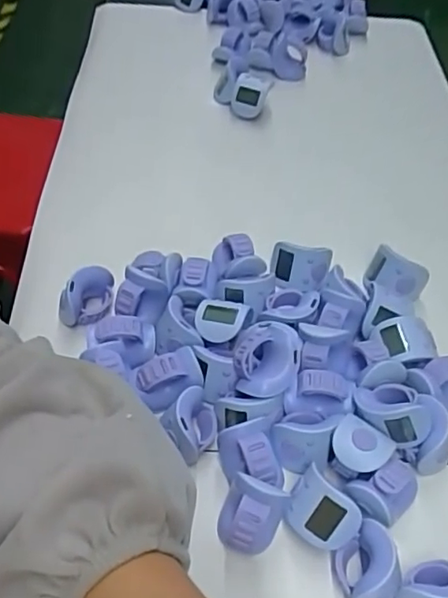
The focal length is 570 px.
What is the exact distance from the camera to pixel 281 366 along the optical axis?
310 millimetres

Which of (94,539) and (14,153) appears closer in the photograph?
(94,539)

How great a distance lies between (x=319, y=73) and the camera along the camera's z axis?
2.068 feet

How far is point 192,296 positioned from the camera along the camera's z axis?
0.369 m

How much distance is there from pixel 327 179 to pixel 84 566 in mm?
629

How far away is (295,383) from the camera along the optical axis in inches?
12.80

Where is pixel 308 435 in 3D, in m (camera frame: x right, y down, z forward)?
(0.045, 0.073, 0.298)

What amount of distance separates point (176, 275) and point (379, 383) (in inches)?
5.78

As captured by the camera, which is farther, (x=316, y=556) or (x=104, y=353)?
(x=104, y=353)

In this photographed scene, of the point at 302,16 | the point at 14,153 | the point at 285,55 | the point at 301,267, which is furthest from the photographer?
the point at 14,153

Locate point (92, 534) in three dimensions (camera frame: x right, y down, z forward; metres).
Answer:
(-0.047, 0.085, 0.194)

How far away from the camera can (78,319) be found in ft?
1.187

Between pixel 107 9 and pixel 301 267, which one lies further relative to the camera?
pixel 107 9

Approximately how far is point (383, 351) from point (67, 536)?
0.215 metres

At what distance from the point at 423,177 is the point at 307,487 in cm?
54.0

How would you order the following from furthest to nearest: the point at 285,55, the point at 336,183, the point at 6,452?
the point at 336,183 > the point at 285,55 > the point at 6,452

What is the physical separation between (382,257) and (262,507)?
20.8cm

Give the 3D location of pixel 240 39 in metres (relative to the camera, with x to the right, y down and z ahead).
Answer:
(0.015, -0.247, 0.598)

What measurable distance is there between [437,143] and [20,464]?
0.601m

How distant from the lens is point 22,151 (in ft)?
2.934

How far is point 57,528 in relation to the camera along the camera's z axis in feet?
0.631

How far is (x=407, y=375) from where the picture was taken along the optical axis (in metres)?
0.337

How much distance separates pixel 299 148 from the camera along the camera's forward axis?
0.699 metres
